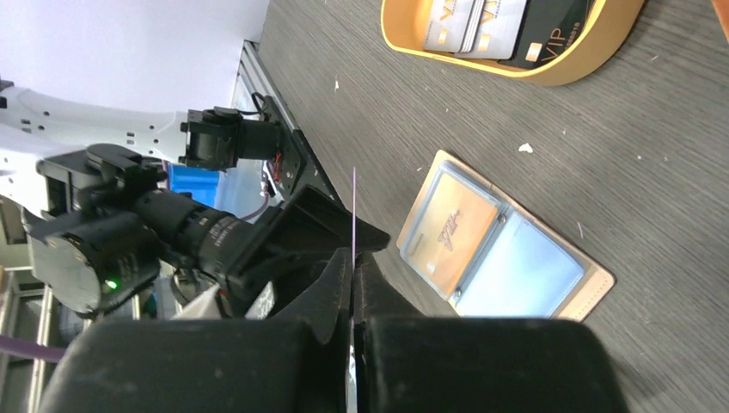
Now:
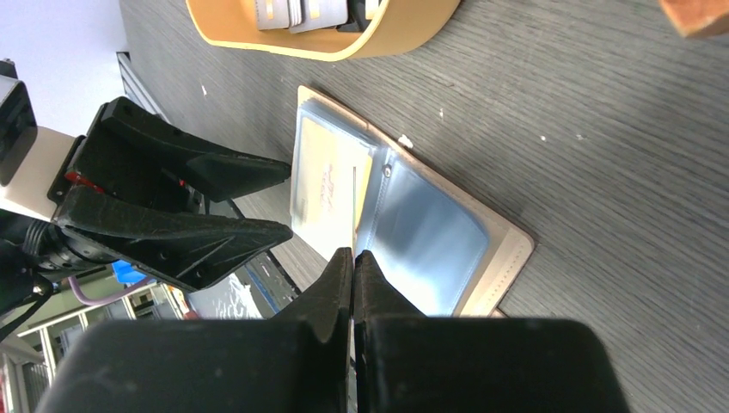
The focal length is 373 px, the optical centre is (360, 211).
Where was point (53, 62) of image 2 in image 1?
[196, 34]
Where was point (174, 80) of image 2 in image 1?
[305, 72]
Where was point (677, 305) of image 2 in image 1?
[712, 275]
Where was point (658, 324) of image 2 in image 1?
[695, 289]
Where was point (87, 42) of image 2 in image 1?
[226, 26]
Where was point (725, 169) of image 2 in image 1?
out of view
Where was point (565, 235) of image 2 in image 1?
[639, 224]
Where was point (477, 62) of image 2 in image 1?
[604, 102]
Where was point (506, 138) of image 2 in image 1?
[612, 154]
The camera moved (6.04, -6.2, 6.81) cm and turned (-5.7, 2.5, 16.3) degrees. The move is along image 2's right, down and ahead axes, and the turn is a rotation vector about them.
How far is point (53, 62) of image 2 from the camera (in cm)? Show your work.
Match in image 1: (196, 34)
Lens distortion: small
With the camera's turn undone = (196, 34) rotated by (5.7, -2.5, -16.3) degrees = (116, 43)
Shift in x = 116 - 53 = 63 px
Pixels from centre = 116 - 360 = -244 px
Depth = (focal length × move right - pixels from centre × move ahead) / shift = (373 × 6.04 - (-244) × 6.81) / 63 = (2252.92 - (-1661.64)) / 63 = 3914.56 / 63 = 62.1 cm
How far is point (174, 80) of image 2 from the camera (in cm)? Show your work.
Match in image 1: (305, 72)
Lens distortion: small
With the camera's turn undone = (305, 72) rotated by (5.7, -2.5, -16.3) degrees = (242, 52)
Shift in x = 242 - 174 = 68 px
Pixels from centre = 242 - 360 = -118 px
Depth = (focal length × move right - pixels from centre × move ahead) / shift = (373 × 6.04 - (-118) × 6.81) / 68 = (2252.92 - (-803.58)) / 68 = 3056.5 / 68 = 44.9 cm
